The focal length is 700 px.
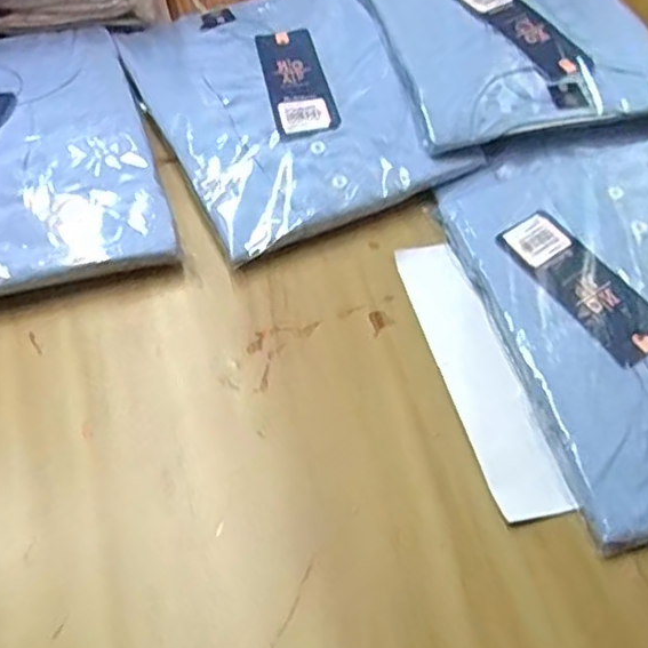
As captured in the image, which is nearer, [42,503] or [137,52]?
[42,503]

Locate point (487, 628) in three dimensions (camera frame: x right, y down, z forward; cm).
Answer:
(8.6, 16.1, 35.9)

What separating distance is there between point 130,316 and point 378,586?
23.5 centimetres

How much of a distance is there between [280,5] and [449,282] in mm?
308

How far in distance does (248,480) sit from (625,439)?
0.220 m

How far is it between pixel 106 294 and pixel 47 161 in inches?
4.19

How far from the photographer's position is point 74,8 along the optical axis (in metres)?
0.576

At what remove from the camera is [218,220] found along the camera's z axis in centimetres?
48.3

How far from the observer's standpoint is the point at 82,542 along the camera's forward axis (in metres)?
0.372

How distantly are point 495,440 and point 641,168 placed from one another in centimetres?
23.6

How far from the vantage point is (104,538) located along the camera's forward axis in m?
0.374

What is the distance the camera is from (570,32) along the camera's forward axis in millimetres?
576

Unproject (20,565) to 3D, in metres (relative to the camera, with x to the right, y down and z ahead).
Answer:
(-0.164, 0.130, 0.361)

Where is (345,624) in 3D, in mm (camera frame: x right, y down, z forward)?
(11, 157, 354)

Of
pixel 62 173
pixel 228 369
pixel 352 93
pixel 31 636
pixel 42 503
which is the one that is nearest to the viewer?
pixel 31 636

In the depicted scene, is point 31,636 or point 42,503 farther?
point 42,503

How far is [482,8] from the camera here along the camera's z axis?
0.577m

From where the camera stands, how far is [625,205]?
491mm

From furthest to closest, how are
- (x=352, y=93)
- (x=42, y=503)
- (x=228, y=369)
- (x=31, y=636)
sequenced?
1. (x=352, y=93)
2. (x=228, y=369)
3. (x=42, y=503)
4. (x=31, y=636)

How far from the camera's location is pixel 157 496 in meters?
0.390

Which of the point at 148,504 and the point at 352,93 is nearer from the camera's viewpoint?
the point at 148,504

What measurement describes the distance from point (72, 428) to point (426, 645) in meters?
0.237

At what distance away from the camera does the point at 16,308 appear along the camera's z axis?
0.455m
